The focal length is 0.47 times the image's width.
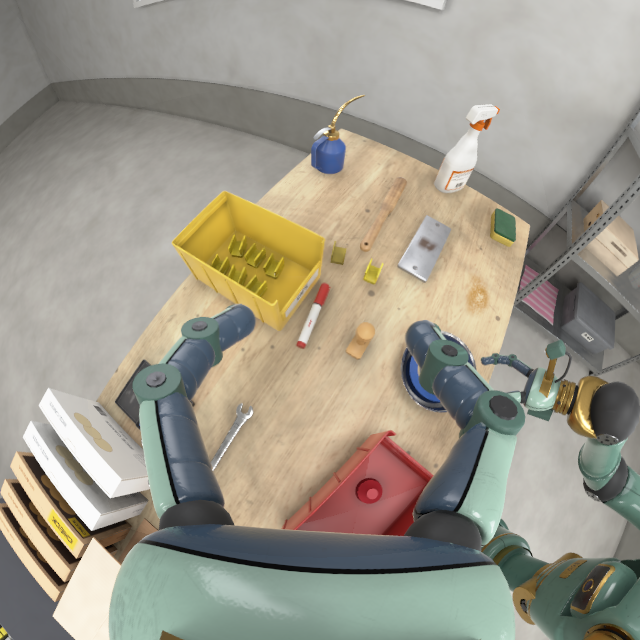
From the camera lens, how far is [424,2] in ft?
2.435

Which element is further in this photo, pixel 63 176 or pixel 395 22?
pixel 63 176

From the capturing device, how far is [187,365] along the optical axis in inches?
2.57

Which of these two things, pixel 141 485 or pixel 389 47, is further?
pixel 389 47

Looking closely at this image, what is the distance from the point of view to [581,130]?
0.837 m

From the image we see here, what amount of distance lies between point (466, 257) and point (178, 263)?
157.3 centimetres

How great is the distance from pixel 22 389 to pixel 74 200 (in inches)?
64.91

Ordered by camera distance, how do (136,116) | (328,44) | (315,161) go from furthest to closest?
(136,116) > (328,44) > (315,161)

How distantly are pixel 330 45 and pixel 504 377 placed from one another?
83.10 inches

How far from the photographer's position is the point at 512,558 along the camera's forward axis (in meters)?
0.433

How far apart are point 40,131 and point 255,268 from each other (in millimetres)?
5521

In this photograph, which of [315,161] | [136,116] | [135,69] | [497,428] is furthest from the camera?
[136,116]

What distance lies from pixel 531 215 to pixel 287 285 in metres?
1.643

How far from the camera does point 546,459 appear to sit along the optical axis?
4.138 ft

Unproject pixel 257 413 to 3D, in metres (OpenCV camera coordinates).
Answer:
(-0.109, 0.163, 0.502)

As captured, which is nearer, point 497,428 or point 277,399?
point 497,428

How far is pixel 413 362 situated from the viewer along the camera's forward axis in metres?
0.505

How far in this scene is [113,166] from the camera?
2048 millimetres

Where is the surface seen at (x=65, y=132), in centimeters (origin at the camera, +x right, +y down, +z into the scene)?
(-340.2, -250.6, 245.1)

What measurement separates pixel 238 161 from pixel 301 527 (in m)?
2.287

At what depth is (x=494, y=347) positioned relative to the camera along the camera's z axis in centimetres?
56.0

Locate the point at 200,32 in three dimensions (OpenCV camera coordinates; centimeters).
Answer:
(-87.6, -210.8, 137.3)

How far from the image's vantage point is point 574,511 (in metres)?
1.116
